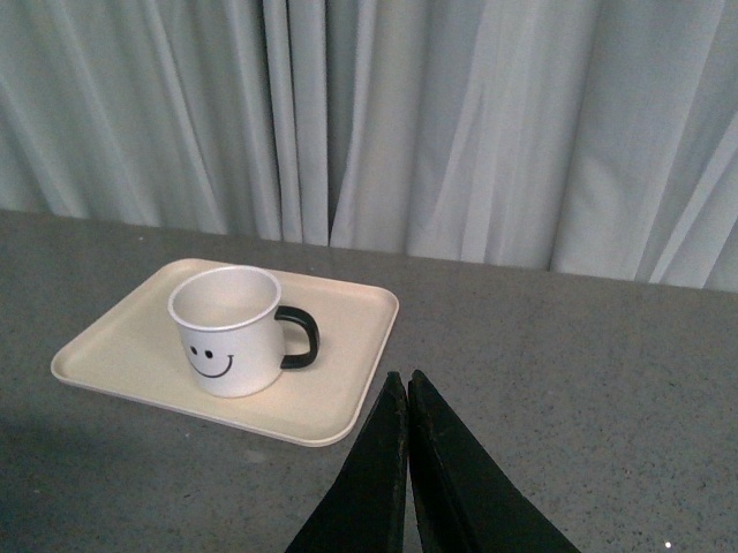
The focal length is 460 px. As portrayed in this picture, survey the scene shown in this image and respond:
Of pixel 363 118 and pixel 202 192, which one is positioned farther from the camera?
pixel 202 192

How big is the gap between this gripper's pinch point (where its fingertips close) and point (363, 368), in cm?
35.0

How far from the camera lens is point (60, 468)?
13.88 inches

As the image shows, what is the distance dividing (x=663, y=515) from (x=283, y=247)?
1.720ft

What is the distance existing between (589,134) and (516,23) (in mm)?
140

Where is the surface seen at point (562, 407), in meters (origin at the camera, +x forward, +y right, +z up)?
(0.402, 0.169, -0.110)

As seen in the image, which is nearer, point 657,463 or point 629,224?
point 657,463

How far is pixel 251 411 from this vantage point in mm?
396

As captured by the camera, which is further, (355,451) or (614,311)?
(614,311)

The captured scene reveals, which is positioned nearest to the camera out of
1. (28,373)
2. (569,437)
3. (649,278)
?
(569,437)

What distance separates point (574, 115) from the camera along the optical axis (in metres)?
0.50

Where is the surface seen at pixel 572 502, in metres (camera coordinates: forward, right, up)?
(0.325, 0.145, -0.158)

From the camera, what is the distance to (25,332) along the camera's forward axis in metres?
0.49

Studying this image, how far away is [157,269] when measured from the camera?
2.005 feet

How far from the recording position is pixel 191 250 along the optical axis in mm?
657

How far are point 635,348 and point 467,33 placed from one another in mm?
357

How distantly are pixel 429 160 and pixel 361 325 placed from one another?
21.1 centimetres

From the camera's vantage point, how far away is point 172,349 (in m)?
0.47

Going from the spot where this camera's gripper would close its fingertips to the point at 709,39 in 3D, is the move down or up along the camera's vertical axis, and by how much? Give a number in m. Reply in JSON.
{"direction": "up", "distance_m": 0.233}

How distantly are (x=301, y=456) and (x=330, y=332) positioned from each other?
156 millimetres

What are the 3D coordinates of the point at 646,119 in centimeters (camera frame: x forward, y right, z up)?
(44.8, 27.3, 16.1)

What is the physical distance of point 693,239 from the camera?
0.52 meters

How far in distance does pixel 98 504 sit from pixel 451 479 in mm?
357

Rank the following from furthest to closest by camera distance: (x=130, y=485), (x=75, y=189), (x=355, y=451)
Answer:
(x=75, y=189) > (x=130, y=485) > (x=355, y=451)

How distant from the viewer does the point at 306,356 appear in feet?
1.38

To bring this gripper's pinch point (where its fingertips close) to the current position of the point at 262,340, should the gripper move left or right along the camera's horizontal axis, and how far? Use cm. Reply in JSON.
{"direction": "left", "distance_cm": 9.6}

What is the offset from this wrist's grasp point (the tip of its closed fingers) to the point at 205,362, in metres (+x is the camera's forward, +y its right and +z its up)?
(0.276, -0.142, -0.043)
